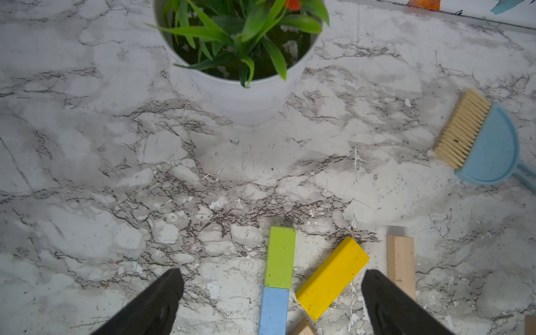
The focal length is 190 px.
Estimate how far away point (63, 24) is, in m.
0.251
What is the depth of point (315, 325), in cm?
21.9
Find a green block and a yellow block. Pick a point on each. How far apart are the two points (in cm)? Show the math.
Green block: pixel (280, 261), depth ≈ 21.1 cm
Yellow block: pixel (322, 287), depth ≈ 21.0 cm
Difference in the image plane ≈ 5.5 cm
Depth difference = 21.1 - 21.0 = 0.1 cm
Total distance = sqrt(difference in the image plane^2 + depth difference^2) = sqrt(5.5^2 + 0.1^2) = 5.5 cm
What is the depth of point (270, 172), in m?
0.241
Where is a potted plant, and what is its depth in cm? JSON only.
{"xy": [243, 38], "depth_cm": 9.7}
